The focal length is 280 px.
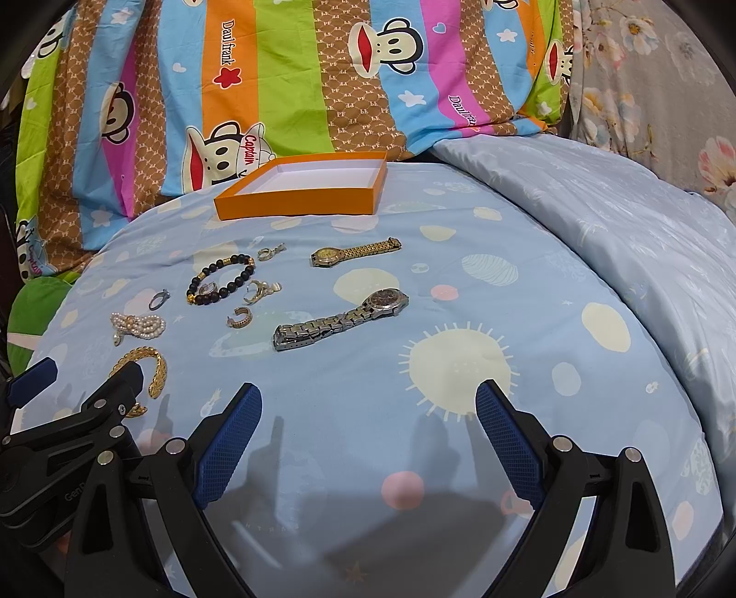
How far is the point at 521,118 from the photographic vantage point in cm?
61.7

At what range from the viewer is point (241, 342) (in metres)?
0.176

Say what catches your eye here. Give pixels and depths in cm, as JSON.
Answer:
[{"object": "silver watch", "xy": [341, 320], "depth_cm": 18.2}]

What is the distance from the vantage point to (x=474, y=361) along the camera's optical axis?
0.520 feet

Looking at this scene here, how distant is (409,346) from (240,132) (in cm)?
60.0

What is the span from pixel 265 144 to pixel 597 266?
0.617 meters

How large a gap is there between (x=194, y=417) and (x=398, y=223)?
251 mm

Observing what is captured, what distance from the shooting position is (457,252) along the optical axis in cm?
24.3

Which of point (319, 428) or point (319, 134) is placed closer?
point (319, 428)

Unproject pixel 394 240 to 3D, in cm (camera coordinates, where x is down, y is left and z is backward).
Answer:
(-6.2, -2.3, -25.1)

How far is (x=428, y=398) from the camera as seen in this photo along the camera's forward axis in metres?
0.144

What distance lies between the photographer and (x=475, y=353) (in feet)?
0.535

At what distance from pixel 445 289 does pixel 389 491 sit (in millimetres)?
144

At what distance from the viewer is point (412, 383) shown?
0.151m

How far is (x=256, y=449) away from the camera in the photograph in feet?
0.409

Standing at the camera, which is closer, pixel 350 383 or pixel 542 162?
pixel 350 383

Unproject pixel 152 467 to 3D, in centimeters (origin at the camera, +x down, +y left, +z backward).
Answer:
(4.4, 6.1, -5.3)
